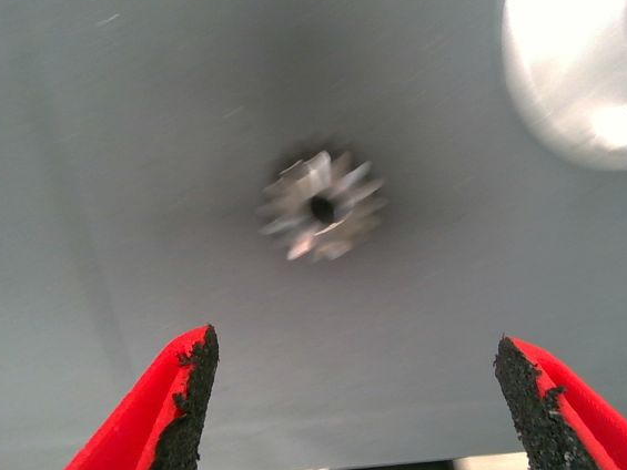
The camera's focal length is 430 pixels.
- What's the distance from my viewpoint to the gear located at (322, 206), in centimeters?
- 18.2 centimeters
- Calculate the distance from the surface at (595, 198) to the gear located at (322, 206). (Unit: centimeters)
- 12.5 centimeters
- Which one is farther, camera-wise: the surface at (595, 198) or the surface at (413, 417)?
- the surface at (413, 417)
- Check whether the distance from the camera to the surface at (610, 429) is below 3 centimeters. Answer yes or no.
- no
- What is the distance between the camera and the surface at (362, 366), in centimeters?
- 23.3 centimeters
- Would you say the surface at (302, 469) is behind the surface at (491, 20), depth-wise, from the camera's view? Answer yes or no.
- yes
